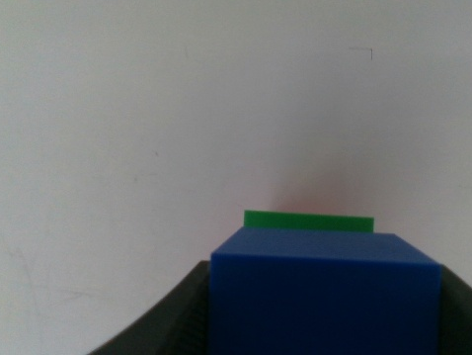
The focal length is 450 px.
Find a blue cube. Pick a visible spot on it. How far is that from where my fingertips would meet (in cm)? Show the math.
Where the fingertips would meet: pixel (313, 299), depth ≈ 11.9 cm
Blue cube: pixel (319, 292), depth ≈ 10.1 cm
Forward = object depth - fingertip depth = 10.1 - 11.9 = -1.8 cm
Right of the fingertips ≈ 0.0 cm
Down from the fingertips ≈ -0.7 cm
Straight-line distance = √(forward² + right² + down²) = √((-1.8)² + 0.0² + (-0.7)²) = 1.9 cm
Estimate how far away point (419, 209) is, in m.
0.268
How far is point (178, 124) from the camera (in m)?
0.270
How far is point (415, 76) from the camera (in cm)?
27.7
